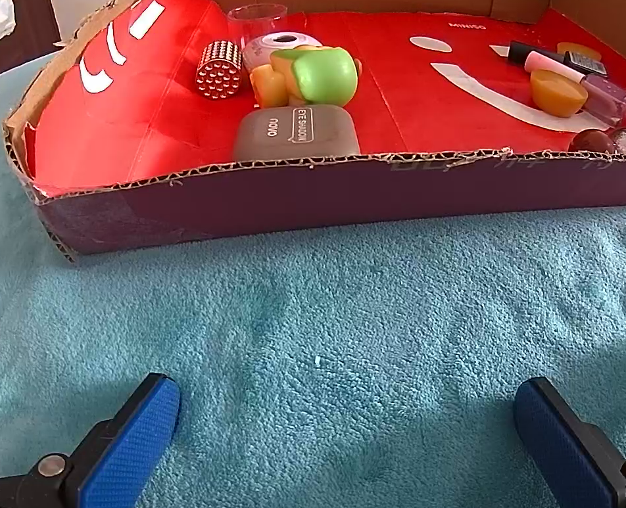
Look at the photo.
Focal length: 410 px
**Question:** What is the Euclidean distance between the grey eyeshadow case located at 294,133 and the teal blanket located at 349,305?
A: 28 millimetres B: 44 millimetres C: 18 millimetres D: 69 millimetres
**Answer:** D: 69 millimetres

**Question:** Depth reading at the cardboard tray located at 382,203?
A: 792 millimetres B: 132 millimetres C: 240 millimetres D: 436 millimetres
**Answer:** B: 132 millimetres

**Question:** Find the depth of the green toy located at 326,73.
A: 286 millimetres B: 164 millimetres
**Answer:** B: 164 millimetres

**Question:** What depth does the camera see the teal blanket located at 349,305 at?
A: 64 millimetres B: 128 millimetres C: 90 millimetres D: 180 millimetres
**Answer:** B: 128 millimetres

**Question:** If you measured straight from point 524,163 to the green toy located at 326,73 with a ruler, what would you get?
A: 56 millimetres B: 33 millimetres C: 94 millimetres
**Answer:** C: 94 millimetres

